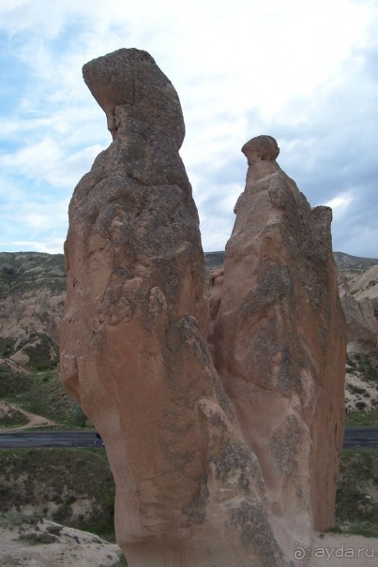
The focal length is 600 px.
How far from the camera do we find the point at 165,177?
7.42 metres

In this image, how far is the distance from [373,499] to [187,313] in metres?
14.2

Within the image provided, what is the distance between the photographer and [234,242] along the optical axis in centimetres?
886

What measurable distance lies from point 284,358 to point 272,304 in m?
0.75

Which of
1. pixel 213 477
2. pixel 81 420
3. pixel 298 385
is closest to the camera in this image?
pixel 213 477

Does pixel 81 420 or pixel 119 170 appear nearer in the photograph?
pixel 119 170

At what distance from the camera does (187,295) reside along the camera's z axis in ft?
22.8

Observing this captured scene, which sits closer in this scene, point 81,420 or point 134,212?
point 134,212

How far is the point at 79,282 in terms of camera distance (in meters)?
6.86

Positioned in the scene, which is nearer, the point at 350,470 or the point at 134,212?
the point at 134,212

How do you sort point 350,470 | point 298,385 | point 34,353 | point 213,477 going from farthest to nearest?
point 34,353
point 350,470
point 298,385
point 213,477

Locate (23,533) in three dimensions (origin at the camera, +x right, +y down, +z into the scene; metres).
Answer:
(-3.55, 5.39, 12.84)

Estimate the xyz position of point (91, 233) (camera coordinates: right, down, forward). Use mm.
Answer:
(-1109, -565, 6781)

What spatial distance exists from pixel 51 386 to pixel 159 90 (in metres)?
28.9

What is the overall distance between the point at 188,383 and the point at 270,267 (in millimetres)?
2424

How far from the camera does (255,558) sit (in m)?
6.26

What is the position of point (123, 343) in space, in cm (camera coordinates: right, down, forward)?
(-69, 63, 626)

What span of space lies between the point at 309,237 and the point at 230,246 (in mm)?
1222

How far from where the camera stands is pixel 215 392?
22.5 feet

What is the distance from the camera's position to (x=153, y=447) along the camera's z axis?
6.36 m

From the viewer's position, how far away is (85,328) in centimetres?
650

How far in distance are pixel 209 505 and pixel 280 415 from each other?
1.66 meters

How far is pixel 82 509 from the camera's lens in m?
17.2
